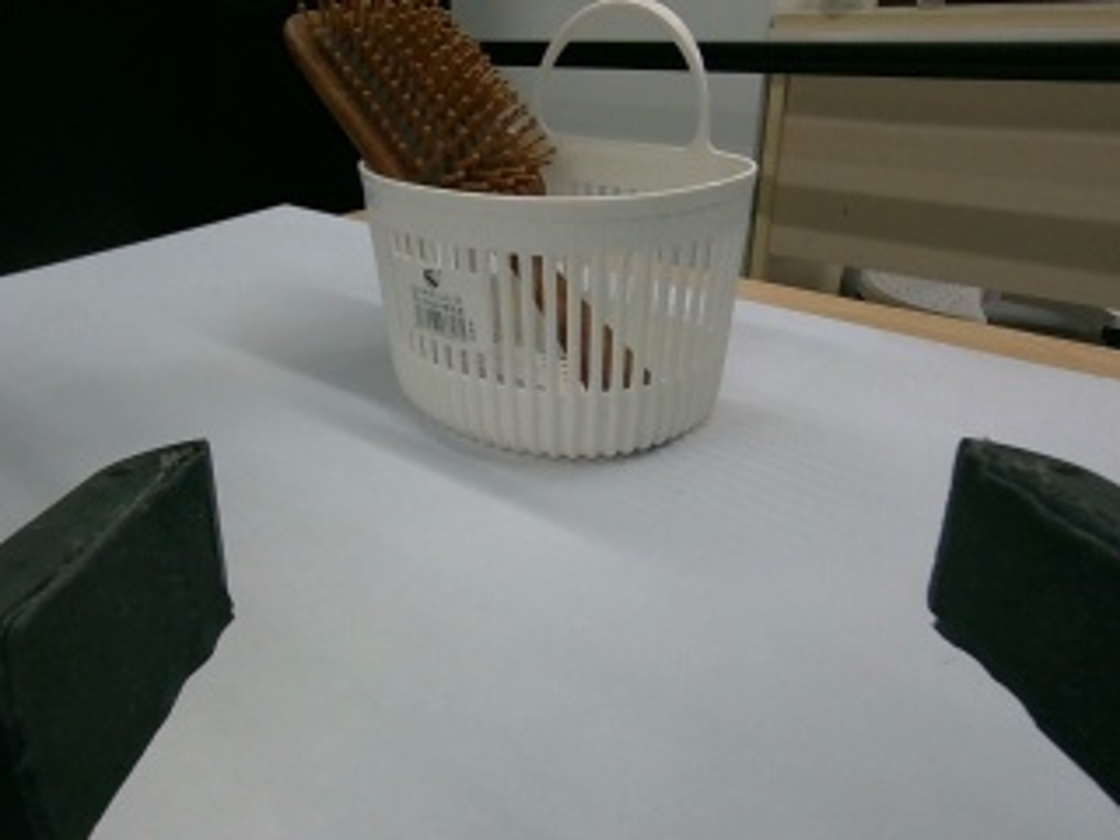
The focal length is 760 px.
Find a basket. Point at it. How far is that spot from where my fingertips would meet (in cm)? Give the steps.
Where the fingertips would meet: pixel (569, 463), depth ~ 11.2 cm
Basket: pixel (558, 330), depth ~ 26.5 cm
Ahead = object depth - fingertip depth = 26.5 - 11.2 = 15.3 cm
Right of the fingertips ~ 0.8 cm
Down from the fingertips ~ -3.7 cm
Total distance = sqrt(ahead**2 + right**2 + down**2) = sqrt(15.3**2 + 0.8**2 + (-3.7)**2) = 15.8 cm
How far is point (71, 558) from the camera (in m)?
0.07
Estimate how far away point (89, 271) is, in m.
0.53
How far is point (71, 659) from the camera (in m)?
0.06
